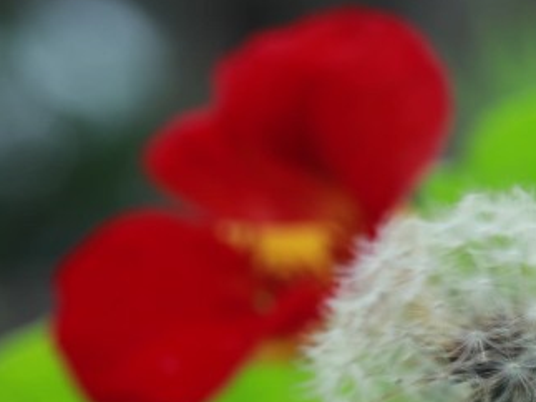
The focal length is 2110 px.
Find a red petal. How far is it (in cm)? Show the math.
Pixel: (311, 123)
Edges: (158, 180), (443, 73)
Size in pixels = sqrt((443 - 158)**2 + (180 - 73)**2) = 304 px
Real size ~ 3.9 cm
Depth = focal length * real size / size in pixels = 2110 * 3.9 / 304 = 27.1 cm
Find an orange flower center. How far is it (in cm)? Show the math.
Pixel: (286, 246)
Edges: (223, 238), (334, 254)
Size in pixels = sqrt((334 - 223)**2 + (254 - 238)**2) = 112 px
Real size ~ 1.5 cm
Depth = focal length * real size / size in pixels = 2110 * 1.5 / 112 = 28.3 cm
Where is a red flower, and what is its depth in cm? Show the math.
Pixel: (253, 210)
Edges: (87, 392), (412, 34)
Size in pixels = sqrt((412 - 87)**2 + (392 - 34)**2) = 484 px
Real size ~ 6.1 cm
Depth = focal length * real size / size in pixels = 2110 * 6.1 / 484 = 26.6 cm
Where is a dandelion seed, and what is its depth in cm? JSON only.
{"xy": [518, 346], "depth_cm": 19.3}
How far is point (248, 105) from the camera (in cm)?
27.0
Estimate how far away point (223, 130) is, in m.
0.276
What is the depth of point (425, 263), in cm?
20.1
